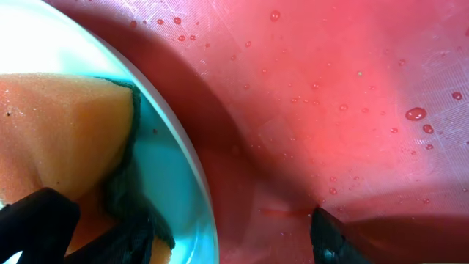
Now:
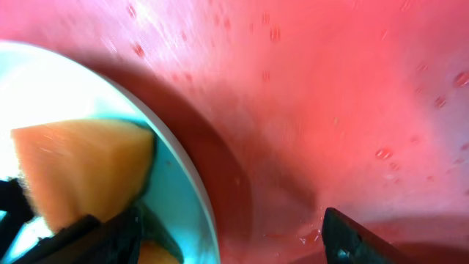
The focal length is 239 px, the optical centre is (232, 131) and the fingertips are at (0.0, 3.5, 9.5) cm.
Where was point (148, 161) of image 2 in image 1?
[127, 126]
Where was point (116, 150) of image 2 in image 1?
[80, 108]
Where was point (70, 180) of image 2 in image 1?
[25, 145]
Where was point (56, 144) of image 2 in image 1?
[4, 100]
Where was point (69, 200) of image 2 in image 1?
[28, 172]
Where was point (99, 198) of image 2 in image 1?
[61, 167]
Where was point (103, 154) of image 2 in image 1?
[63, 112]
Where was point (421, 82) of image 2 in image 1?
out of view
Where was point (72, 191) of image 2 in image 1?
[30, 160]
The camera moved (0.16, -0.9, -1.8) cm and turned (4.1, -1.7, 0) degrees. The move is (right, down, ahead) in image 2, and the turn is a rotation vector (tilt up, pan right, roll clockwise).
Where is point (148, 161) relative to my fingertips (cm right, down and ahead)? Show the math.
In image 1: (127, 126)
Lens distortion: small
Without the rotation = (127, 126) rotated by (-4.1, 1.7, 0) degrees = (135, 143)
Disparity in y = 143 − 161 = -18 px
Pixels from centre = 143 − 131 = 12 px
Depth = (focal length × move down − pixels from centre × move ahead) / disparity = (239 × (-0.9) − 12 × (-1.8)) / (-18) = (-215.1 − (-21.6)) / (-18) = -193.5 / (-18) = 10.8 cm
Right of the camera = (x − centre x) × depth / focal length = (148 − 232) × 10.8 / 239 = -3.8 cm
Down from the camera = (y − centre y) × depth / focal length = (161 − 131) × 10.8 / 239 = 1.4 cm
From the fingertips = (right, down, depth) − fingertips = (-3.8, 1.4, 10.8) − (0.0, 3.5, 9.5) = (-3.8, -2.1, 1.3) cm
Between the fingers? no
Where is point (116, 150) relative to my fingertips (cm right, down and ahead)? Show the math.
In image 1: (80, 108)
Lens distortion: small
Without the rotation = (80, 108) rotated by (-4.1, 1.7, 0) degrees = (90, 125)
Disparity in x = 90 − 116 = -26 px
Pixels from centre = 90 − 232 = -142 px
Depth = (focal length × move right − pixels from centre × move ahead) / disparity = (239 × 0.16 − (-142) × (-1.8)) / (-26) = (38.24 − 255.6) / (-26) = -217.36 / (-26) = 8.4 cm
Right of the camera = (x − centre x) × depth / focal length = (116 − 232) × 8.4 / 239 = -4.1 cm
Down from the camera = (y − centre y) × depth / focal length = (150 − 131) × 8.4 / 239 = 0.7 cm
From the fingertips = (right, down, depth) − fingertips = (-4.1, 0.7, 8.4) − (0.0, 3.5, 9.5) = (-4.1, -2.8, -1.1) cm
Between the fingers? no
